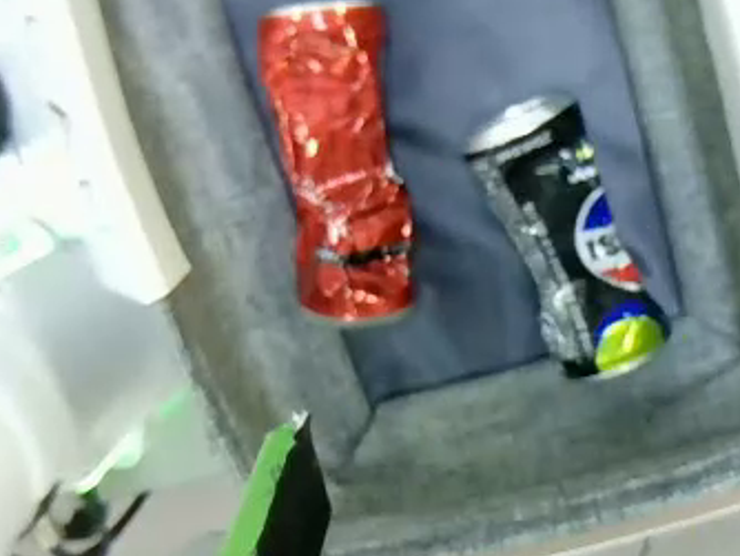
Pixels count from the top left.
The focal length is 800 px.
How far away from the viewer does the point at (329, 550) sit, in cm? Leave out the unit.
32

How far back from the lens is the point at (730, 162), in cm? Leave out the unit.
28

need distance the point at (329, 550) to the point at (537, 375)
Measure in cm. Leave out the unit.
12

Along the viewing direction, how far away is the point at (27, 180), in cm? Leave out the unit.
53

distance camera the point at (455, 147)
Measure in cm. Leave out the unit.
34

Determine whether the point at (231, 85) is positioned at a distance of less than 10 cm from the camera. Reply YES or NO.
NO

